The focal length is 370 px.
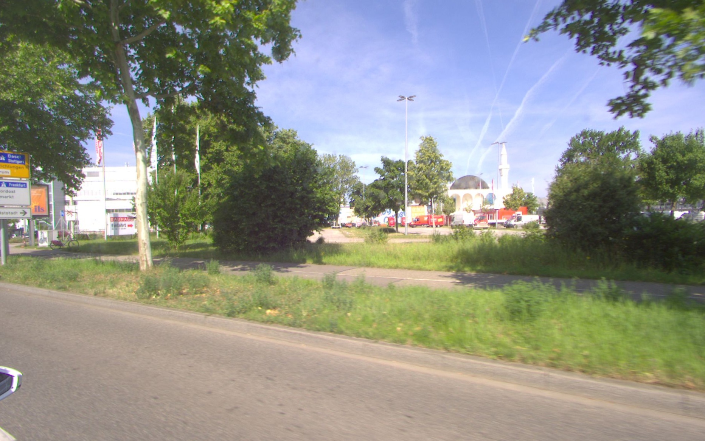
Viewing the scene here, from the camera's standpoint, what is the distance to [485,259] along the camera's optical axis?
12754 millimetres

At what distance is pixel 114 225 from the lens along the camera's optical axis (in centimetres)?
3498

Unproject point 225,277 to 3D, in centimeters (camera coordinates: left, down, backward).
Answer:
(358, 155, -1041)

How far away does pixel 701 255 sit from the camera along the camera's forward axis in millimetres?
10294

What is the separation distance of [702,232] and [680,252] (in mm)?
810

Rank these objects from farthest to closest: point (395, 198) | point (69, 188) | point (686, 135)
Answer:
point (395, 198)
point (686, 135)
point (69, 188)

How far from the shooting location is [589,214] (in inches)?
445

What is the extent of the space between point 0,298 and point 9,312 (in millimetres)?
2619

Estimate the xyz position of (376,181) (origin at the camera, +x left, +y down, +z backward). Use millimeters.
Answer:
(-2604, -4070, -39949)

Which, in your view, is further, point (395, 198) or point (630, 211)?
point (395, 198)

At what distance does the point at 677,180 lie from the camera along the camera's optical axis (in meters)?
26.4

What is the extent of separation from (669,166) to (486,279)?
25.6 meters

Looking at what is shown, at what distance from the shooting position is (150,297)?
7.78 meters

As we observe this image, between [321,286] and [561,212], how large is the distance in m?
8.99

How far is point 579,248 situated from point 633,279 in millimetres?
2059

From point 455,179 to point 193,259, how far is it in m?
15.2

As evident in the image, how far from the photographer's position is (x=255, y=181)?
1632cm

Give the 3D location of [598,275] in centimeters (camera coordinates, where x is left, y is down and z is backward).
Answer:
(-672, 144, -1015)

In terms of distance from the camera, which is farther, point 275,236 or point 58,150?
point 58,150

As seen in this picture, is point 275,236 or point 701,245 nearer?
point 701,245

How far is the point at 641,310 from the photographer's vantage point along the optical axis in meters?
5.70

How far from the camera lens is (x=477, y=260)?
12819 mm

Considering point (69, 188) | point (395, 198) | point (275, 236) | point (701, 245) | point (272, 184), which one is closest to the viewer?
point (701, 245)
